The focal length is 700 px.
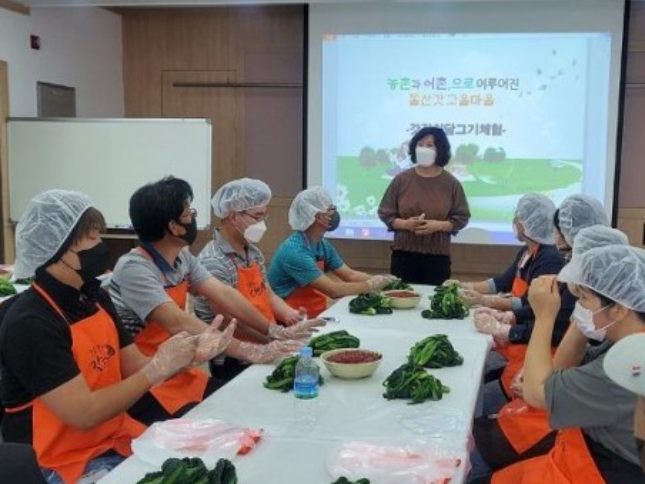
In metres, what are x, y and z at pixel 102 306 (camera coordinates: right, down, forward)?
(-0.68, 0.20, 2.24)

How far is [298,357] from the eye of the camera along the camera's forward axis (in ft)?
7.63

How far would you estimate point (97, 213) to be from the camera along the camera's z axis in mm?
2214

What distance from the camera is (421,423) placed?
6.30ft

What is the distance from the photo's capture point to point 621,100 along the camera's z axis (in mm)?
5798

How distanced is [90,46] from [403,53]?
10.9 ft

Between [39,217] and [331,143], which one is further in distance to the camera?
[331,143]

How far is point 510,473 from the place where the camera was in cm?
196

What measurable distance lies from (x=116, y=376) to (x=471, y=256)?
16.7ft

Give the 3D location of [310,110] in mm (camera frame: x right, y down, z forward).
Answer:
(-104, -1212, 6511)

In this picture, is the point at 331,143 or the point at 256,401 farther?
the point at 331,143

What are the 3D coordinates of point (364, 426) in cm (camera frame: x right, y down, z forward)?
(12, 51, 191)

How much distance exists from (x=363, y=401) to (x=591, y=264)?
2.58 ft

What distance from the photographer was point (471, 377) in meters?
2.35

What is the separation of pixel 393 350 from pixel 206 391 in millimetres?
774

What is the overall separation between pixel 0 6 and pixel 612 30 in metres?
5.25

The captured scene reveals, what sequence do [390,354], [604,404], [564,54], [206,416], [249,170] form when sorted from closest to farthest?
[604,404] → [206,416] → [390,354] → [564,54] → [249,170]

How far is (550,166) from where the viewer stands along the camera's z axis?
610 cm

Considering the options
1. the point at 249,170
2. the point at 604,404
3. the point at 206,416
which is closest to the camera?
the point at 604,404

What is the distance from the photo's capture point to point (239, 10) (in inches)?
293

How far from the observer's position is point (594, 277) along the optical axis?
1.92 meters

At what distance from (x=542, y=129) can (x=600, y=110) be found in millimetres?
504

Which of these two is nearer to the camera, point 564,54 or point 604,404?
point 604,404
